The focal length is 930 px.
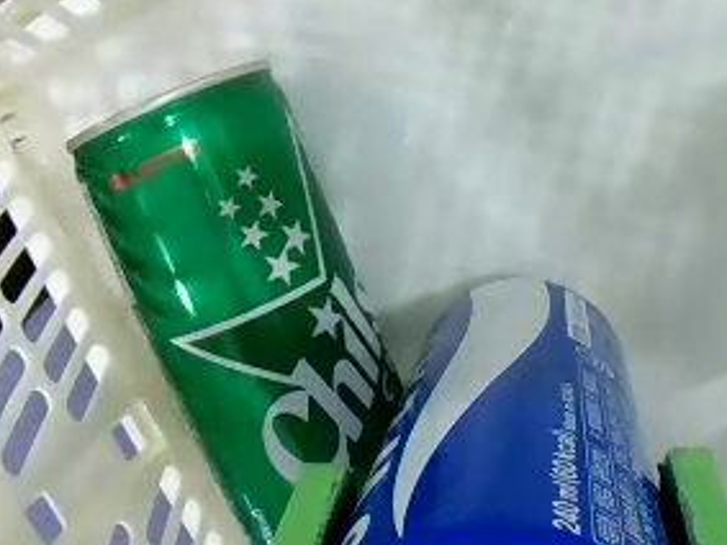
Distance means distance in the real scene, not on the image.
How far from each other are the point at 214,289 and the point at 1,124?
94mm

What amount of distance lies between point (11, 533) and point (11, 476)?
0.014 metres

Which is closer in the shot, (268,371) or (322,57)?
(268,371)

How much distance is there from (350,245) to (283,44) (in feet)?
0.176

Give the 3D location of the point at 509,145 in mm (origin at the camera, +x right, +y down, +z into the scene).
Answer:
(35, -31, 222)

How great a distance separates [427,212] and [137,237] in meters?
0.074

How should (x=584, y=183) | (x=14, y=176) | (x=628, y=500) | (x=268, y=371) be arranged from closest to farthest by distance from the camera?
1. (x=628, y=500)
2. (x=268, y=371)
3. (x=584, y=183)
4. (x=14, y=176)

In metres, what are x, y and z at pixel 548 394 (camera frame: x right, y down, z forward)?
(0.029, 0.019, 0.144)

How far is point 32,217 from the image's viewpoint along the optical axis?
0.244 m

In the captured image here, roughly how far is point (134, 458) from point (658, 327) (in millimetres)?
141

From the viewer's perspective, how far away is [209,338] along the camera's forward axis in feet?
0.649

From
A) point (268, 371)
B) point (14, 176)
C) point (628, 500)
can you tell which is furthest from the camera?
point (14, 176)

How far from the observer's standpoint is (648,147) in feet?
0.701

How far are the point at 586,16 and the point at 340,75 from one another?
6.2 centimetres

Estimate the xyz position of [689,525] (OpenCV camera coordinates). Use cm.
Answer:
(4.5, 3.6, 12.2)

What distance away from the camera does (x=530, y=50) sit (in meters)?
0.214

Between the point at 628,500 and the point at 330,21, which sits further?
the point at 330,21

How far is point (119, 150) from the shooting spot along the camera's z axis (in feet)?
0.630

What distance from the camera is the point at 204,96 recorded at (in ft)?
0.620

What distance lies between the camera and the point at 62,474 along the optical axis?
0.704ft

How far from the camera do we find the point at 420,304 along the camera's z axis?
24.0cm

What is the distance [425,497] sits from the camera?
118mm
